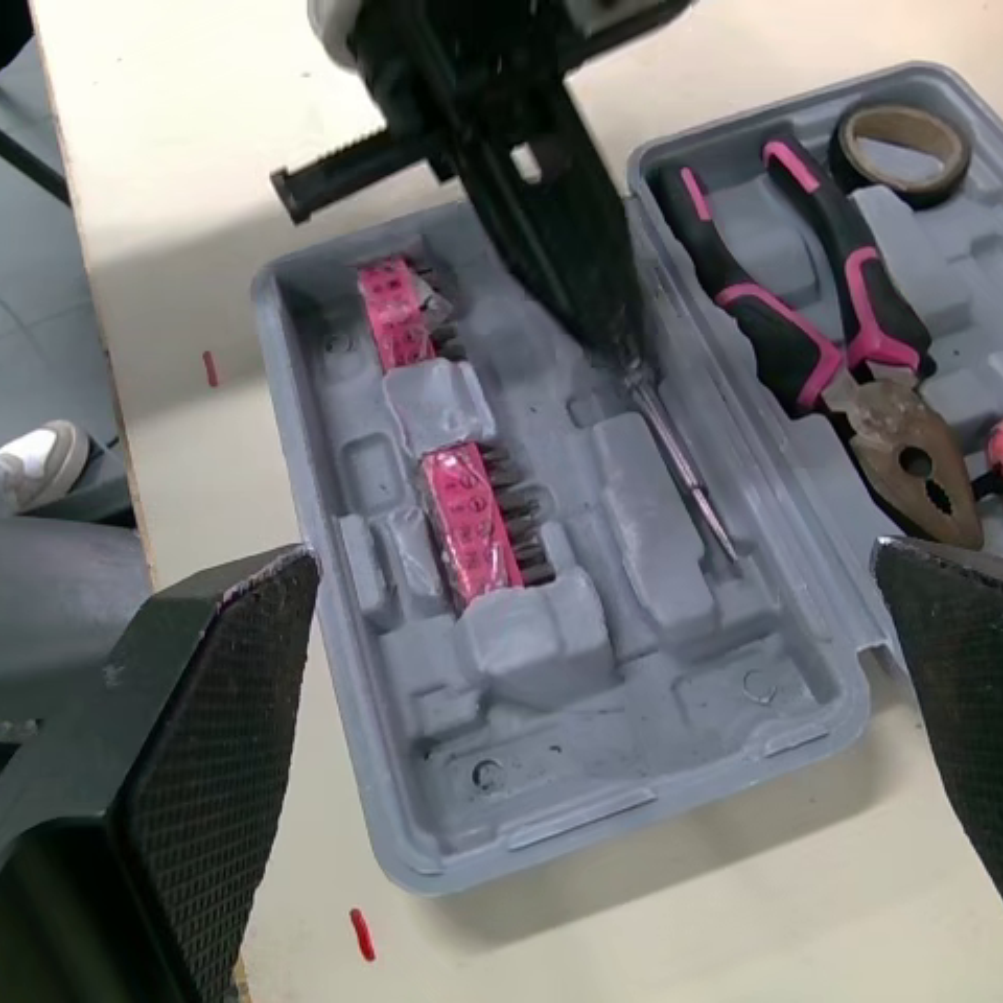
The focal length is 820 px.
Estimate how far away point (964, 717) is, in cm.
8.2
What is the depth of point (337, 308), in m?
0.271
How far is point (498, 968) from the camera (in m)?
0.184
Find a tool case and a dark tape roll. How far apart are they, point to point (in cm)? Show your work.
Tool case: at (527, 726), depth ≈ 20.0 cm
Dark tape roll: at (907, 126), depth ≈ 27.9 cm
Gap in the image plane ≈ 22.7 cm
Depth gap = 27.9 - 20.0 = 7.9 cm
Total distance = sqrt(gap in the image plane^2 + depth gap^2) = sqrt(22.7^2 + 7.9^2) = 24.0 cm
